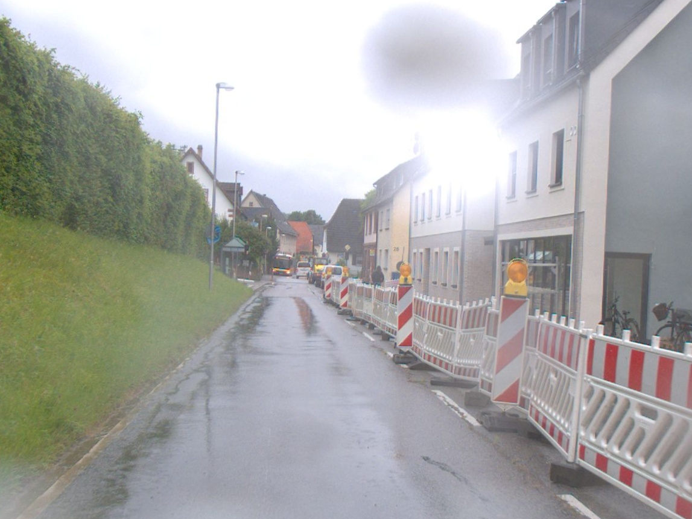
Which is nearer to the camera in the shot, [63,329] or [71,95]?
[63,329]

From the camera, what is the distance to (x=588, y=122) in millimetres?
22756

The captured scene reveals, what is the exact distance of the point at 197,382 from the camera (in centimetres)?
1303

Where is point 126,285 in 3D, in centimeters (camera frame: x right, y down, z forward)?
(-460, 51, 2038)

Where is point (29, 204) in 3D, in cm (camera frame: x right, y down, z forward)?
(-721, -119, 2207)

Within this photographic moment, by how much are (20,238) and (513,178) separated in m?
18.1

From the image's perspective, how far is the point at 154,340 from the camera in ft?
46.1

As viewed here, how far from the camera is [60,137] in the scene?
2335cm

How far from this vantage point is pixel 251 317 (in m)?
16.8

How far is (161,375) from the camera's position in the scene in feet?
45.1

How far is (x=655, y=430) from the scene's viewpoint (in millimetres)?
6265

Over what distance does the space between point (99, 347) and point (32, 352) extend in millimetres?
2787

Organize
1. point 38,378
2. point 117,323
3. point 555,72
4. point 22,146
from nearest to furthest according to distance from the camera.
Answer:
point 38,378
point 117,323
point 22,146
point 555,72

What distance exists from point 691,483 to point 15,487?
13.9 feet

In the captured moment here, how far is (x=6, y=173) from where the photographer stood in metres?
19.6

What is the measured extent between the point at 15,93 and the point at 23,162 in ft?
6.40

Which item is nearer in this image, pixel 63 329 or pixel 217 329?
pixel 63 329

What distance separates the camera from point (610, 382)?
6976 millimetres

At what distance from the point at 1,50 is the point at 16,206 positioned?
3658 mm

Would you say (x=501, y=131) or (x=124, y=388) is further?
(x=501, y=131)

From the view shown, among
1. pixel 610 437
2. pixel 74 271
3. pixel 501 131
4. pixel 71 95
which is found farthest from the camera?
pixel 501 131

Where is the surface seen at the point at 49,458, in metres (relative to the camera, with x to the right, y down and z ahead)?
(-2.18, 1.39, 7.09)

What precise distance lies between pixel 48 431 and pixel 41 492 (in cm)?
79
